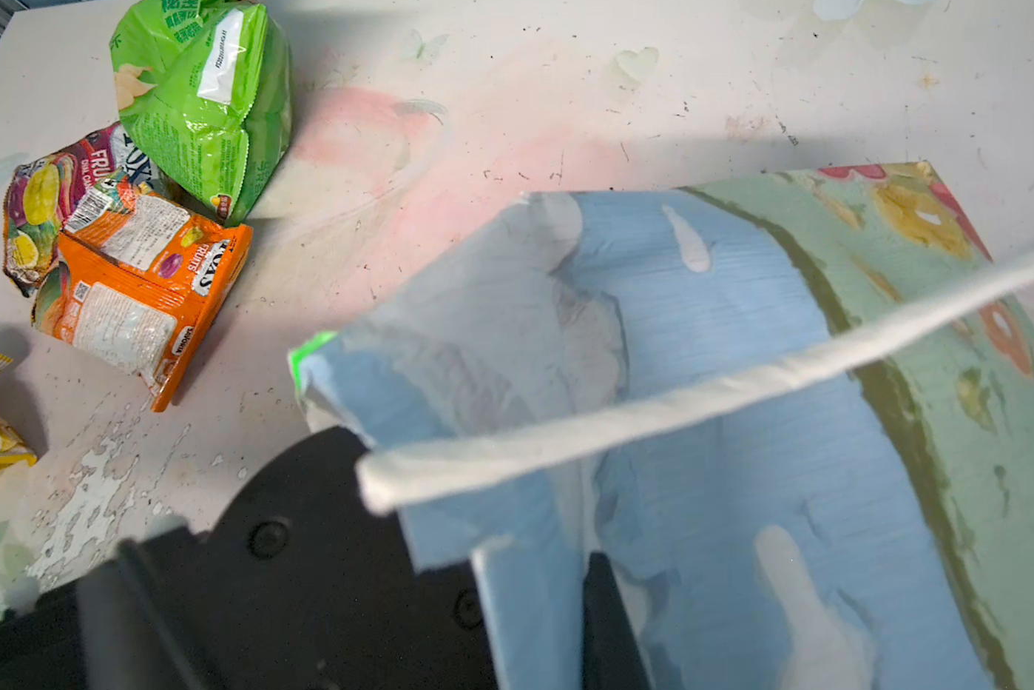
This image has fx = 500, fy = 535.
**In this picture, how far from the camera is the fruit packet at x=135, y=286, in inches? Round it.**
From where the picture was taken, the fruit packet at x=135, y=286 is about 14 in away.

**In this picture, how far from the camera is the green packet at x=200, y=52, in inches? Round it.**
From where the picture was taken, the green packet at x=200, y=52 is about 14 in away.

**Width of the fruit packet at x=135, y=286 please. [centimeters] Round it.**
The span of the fruit packet at x=135, y=286 from edge to edge is 13 cm.

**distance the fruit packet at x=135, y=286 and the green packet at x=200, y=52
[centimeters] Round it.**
The straight-line distance between the fruit packet at x=135, y=286 and the green packet at x=200, y=52 is 16 cm.

